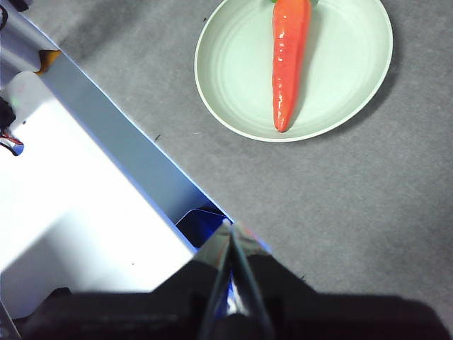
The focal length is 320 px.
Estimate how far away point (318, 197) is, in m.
0.305
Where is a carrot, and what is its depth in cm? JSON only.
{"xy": [291, 13], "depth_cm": 31.1}
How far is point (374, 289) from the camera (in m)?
0.274
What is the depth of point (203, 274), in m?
0.088
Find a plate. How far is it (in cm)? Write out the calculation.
Pixel: (350, 44)
Endpoints: (195, 70), (386, 70)
Size in pixels = 386 - 195 = 191 px
Actual size ~ 18.9 cm
Distance from the camera = focal length * actual size / size in pixels = 320 * 18.9 / 191 = 31.7 cm
